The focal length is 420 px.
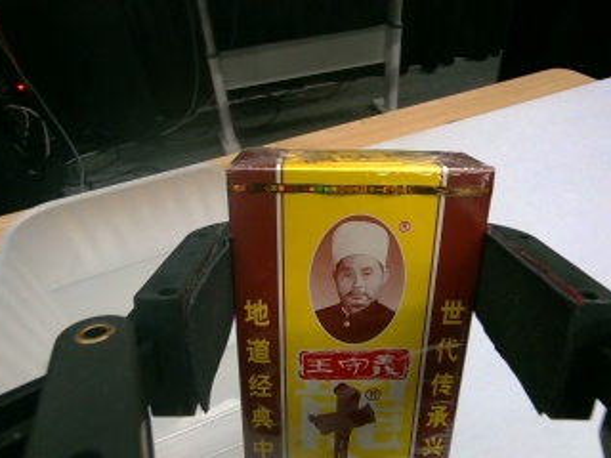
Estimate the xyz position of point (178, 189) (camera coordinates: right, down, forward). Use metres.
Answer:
(-0.081, -0.025, 0.266)

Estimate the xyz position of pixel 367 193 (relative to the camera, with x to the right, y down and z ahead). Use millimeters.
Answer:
(13, -7, 88)

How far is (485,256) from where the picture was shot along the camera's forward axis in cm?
9.1

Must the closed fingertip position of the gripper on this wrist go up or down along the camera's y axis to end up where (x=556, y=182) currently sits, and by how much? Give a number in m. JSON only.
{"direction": "up", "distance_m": 0.050}

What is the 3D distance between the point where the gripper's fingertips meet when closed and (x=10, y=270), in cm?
19.0

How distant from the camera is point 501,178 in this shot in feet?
1.251

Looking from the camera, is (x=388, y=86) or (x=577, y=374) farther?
(x=388, y=86)

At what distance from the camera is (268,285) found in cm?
9.4

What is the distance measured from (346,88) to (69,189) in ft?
4.181

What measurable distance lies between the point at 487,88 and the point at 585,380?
0.566 meters

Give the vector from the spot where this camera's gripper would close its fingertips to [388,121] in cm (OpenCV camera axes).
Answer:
(8.9, -13.9, 38.8)

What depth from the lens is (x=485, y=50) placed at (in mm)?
2134

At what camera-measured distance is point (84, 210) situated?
0.251 meters

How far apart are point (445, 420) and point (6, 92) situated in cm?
176.1

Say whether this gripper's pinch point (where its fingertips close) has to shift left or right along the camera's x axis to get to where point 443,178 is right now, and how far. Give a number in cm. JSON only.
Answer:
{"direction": "right", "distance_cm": 1.7}

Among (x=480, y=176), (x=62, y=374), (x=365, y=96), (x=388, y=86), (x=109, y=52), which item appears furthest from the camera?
(x=365, y=96)

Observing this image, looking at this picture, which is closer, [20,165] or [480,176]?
[480,176]

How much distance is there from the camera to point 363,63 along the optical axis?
163.4 cm

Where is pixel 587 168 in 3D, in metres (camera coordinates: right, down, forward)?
(0.266, -0.057, 0.382)

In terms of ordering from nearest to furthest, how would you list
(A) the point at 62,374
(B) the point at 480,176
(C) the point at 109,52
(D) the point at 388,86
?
1. (A) the point at 62,374
2. (B) the point at 480,176
3. (C) the point at 109,52
4. (D) the point at 388,86

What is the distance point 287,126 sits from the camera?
177.7 cm

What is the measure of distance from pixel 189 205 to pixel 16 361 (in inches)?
4.99

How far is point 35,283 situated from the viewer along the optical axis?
0.747ft

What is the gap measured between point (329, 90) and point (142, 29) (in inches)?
34.02

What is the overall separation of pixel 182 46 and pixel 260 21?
31.0cm

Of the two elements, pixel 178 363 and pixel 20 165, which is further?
pixel 20 165

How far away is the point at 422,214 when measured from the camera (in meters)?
0.089
